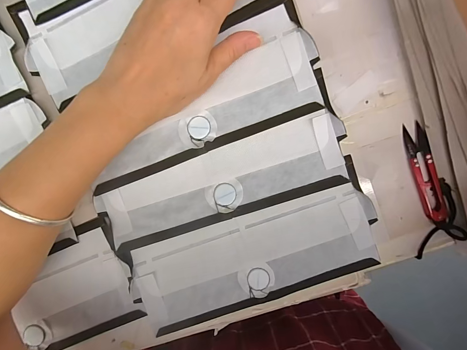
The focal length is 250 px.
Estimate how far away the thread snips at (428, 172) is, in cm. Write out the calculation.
Edges: (415, 121), (445, 223)
True size ≈ 10.9 cm
Size in pixels = √((445 − 415)² + (223 − 121)²) = 106 px
Distance from the camera = focal length × true size / size in pixels = 250 × 10.9 / 106 = 25.7 cm
